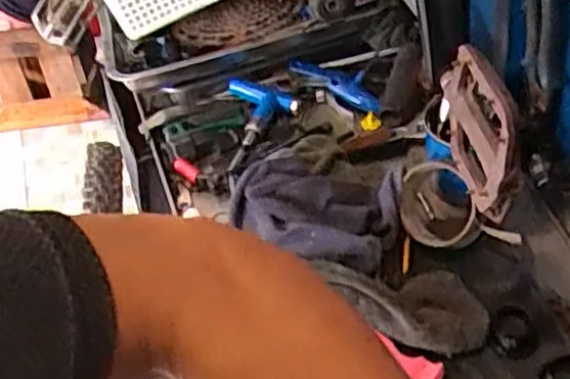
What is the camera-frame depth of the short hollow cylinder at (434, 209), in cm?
71.5
